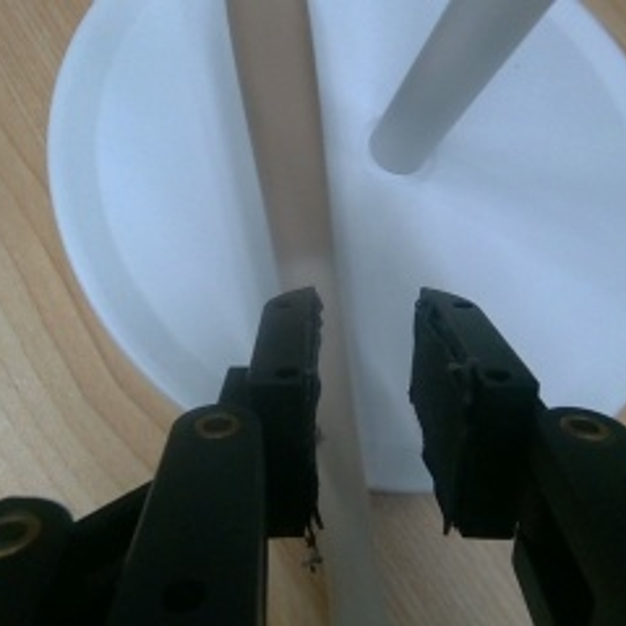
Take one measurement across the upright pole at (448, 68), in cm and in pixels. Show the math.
True size ≈ 1.7 cm
Endpoints: (424, 49), (479, 93)
Apparent size = √((479 − 424)² + (93 − 49)²) = 70 px
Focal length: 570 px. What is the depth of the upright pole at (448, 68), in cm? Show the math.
Distance = focal length × true size ÷ apparent size = 570 × 1.7 ÷ 70 = 13.8 cm
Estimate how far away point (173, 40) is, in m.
0.178
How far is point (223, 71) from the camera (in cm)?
17.8
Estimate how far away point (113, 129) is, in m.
0.166
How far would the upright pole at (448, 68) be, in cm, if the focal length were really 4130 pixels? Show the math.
Distance = focal length × true size ÷ apparent size = 4130 × 1.7 ÷ 70 = 100.3 cm
